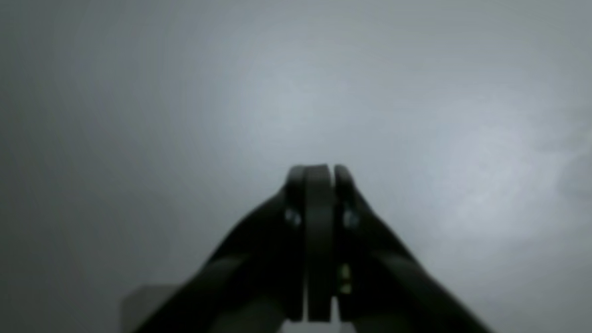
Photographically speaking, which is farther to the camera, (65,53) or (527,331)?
(65,53)

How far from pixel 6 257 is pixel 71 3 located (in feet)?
0.557

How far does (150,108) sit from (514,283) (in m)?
0.226

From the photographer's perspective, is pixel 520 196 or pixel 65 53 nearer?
pixel 520 196

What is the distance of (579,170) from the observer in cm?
17.4

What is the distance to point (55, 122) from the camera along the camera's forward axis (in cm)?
24.1

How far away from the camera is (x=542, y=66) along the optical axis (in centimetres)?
18.8

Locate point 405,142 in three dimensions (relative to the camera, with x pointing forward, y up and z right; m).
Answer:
(0.195, 0.013, 0.059)

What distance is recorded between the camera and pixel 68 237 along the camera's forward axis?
225 millimetres

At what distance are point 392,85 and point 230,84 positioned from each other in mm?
94

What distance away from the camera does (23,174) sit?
23.8cm

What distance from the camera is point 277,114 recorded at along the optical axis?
0.697ft

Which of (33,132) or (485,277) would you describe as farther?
(33,132)

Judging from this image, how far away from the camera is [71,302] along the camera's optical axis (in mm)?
217

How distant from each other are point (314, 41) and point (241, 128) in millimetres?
66

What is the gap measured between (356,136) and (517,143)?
8.3cm

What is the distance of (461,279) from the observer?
0.176 meters

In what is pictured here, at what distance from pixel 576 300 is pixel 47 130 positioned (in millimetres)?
315

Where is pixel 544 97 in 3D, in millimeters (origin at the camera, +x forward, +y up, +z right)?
(184, 35, 129)

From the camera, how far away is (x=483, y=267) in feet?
0.575

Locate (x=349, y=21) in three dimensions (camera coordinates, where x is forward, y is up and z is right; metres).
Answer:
(0.214, 0.083, 0.031)
